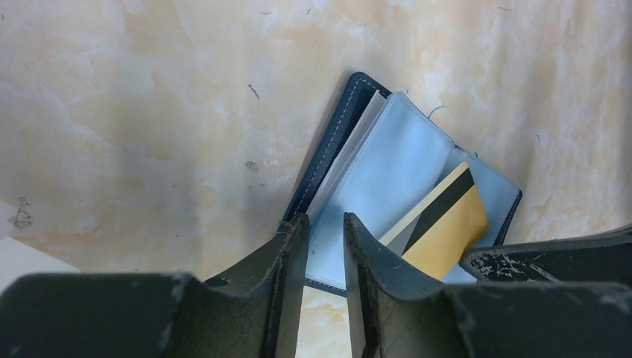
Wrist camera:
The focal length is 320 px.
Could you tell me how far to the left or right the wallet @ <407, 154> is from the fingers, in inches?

right by 1.6in

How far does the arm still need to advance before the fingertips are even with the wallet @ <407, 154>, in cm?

roughly 2.5cm

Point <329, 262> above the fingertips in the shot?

no

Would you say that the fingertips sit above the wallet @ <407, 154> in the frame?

no

